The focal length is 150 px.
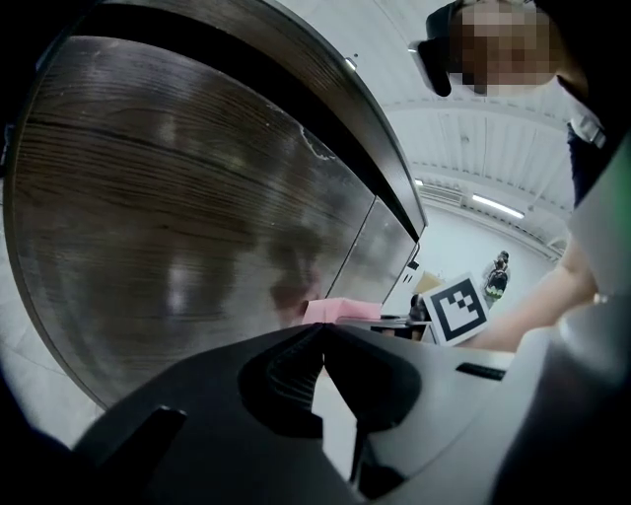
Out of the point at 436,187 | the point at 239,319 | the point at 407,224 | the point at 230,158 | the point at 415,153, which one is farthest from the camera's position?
the point at 436,187

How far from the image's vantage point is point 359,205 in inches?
7.55

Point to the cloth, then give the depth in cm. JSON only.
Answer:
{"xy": [340, 311], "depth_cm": 21.5}

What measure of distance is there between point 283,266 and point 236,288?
5.3 centimetres

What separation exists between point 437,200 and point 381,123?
478.2cm

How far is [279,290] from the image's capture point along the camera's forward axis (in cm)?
16.7

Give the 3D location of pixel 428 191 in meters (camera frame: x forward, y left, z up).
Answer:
(3.477, -3.122, 1.687)

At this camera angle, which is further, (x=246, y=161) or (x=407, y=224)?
(x=407, y=224)

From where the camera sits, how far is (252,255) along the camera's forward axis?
128mm

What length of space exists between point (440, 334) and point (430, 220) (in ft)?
16.06

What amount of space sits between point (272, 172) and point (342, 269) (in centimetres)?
17.5

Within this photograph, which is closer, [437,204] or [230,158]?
[230,158]

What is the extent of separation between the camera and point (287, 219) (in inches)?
5.30

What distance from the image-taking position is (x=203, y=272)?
0.341 feet

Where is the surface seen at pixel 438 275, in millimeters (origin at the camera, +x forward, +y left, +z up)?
(3346, -3241, -652)

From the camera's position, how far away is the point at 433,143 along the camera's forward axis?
203.7 centimetres

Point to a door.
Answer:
(178, 198)

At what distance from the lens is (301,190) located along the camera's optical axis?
13.0cm

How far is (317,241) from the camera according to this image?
172mm
